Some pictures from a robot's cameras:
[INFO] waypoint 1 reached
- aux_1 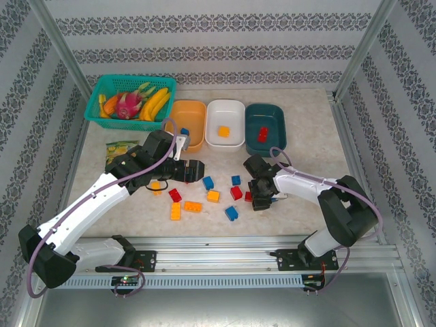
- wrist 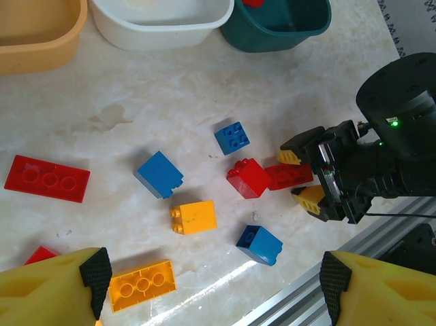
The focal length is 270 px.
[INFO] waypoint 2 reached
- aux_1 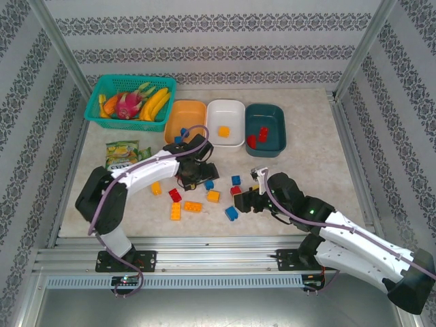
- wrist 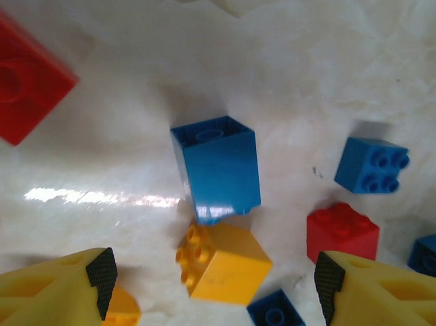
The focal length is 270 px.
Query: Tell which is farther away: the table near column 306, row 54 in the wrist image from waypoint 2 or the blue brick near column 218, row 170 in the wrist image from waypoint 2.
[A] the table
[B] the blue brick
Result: A
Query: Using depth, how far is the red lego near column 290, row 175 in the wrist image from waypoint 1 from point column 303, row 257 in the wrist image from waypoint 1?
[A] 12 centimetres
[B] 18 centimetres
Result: A
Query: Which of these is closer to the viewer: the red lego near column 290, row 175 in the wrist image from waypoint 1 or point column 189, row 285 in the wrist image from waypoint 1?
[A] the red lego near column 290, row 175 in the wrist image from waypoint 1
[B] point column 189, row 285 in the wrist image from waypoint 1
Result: B
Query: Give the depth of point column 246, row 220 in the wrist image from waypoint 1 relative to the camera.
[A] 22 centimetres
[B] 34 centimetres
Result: B
